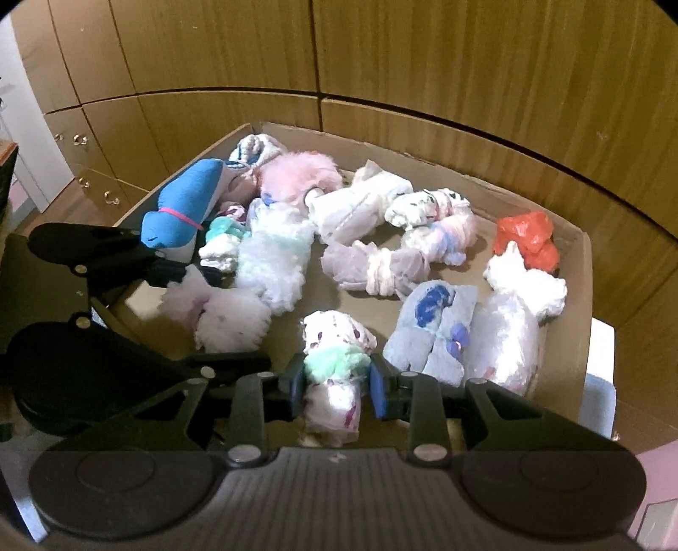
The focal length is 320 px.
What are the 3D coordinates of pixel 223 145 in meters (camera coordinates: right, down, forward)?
(-0.114, -0.137, 0.269)

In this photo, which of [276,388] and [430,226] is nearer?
[276,388]

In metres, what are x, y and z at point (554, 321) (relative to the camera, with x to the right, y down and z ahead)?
(0.135, 0.021, 0.167)

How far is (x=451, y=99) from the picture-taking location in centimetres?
18.4

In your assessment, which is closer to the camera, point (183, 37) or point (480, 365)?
point (480, 365)

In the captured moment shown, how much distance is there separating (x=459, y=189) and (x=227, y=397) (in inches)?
8.63

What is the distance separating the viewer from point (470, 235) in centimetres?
20.8

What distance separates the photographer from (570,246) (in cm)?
19.0

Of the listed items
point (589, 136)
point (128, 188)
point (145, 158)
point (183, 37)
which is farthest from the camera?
point (128, 188)

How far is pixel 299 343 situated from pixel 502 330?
11.6 centimetres

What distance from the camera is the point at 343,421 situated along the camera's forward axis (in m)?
0.113

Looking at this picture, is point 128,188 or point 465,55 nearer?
point 465,55

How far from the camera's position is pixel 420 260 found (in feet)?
0.623

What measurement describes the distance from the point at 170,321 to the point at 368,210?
0.514 feet

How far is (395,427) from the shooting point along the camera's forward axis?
14.5 centimetres

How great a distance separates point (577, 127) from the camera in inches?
5.69

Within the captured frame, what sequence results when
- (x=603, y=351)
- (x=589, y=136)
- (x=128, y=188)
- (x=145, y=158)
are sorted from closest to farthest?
1. (x=589, y=136)
2. (x=603, y=351)
3. (x=145, y=158)
4. (x=128, y=188)

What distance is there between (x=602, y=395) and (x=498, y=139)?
19.8cm

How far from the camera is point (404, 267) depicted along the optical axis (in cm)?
18.3

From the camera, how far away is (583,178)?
17.0 centimetres

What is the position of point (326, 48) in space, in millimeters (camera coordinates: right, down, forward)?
(-12, -186, 194)

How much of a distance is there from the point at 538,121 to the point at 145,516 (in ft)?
0.832

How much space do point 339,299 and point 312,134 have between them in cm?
16.0
